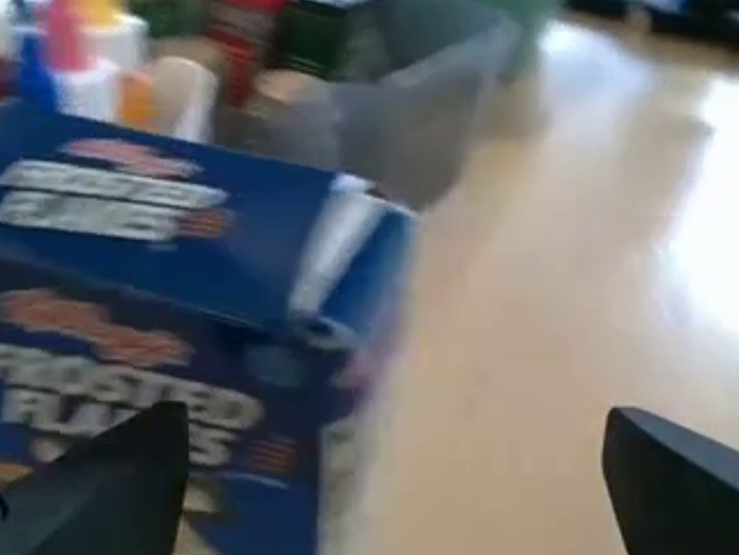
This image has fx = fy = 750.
* **fingertip-to-cereal box @ (166, 392) distance:** 3.4cm
